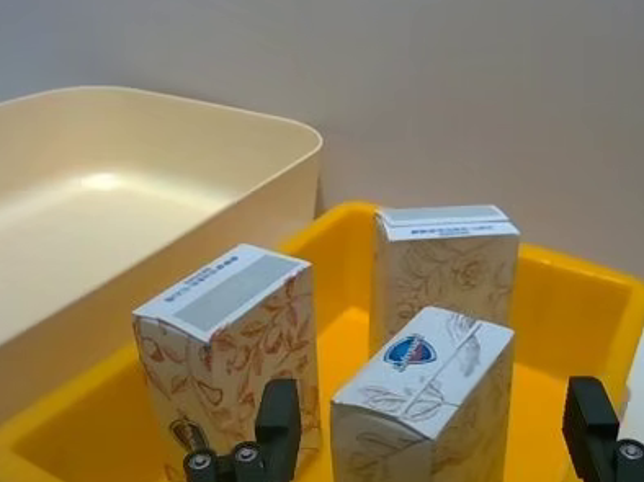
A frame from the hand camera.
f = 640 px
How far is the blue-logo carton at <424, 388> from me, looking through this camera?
184 mm
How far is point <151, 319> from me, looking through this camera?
222 mm
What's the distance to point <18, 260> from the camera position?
466 mm
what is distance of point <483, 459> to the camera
210 mm
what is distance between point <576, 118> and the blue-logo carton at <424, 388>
255 mm
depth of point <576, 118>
375 mm
